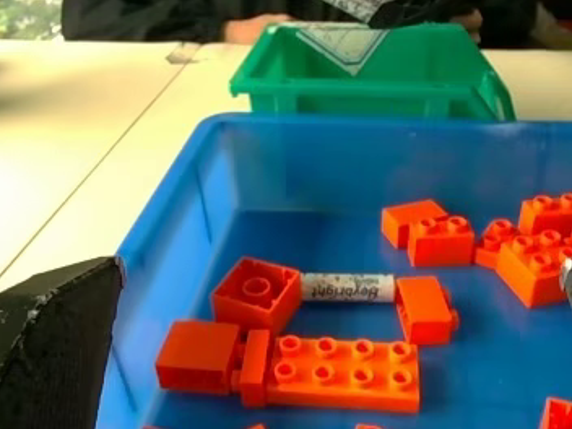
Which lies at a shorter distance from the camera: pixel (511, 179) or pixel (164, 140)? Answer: pixel (511, 179)
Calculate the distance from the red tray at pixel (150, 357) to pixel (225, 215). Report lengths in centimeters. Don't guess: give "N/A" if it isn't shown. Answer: N/A
